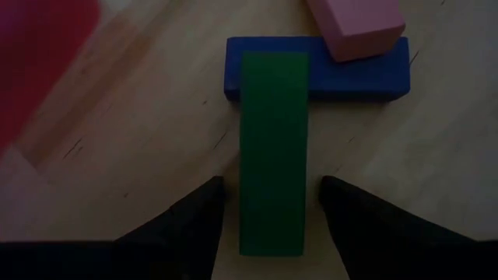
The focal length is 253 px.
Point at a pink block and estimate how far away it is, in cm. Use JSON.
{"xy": [354, 22], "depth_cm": 9.0}
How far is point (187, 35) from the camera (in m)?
0.124
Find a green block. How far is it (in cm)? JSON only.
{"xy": [272, 140], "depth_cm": 9.1}
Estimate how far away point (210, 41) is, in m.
0.124
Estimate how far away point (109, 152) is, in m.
0.119
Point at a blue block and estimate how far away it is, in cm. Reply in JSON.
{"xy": [351, 74], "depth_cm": 10.3}
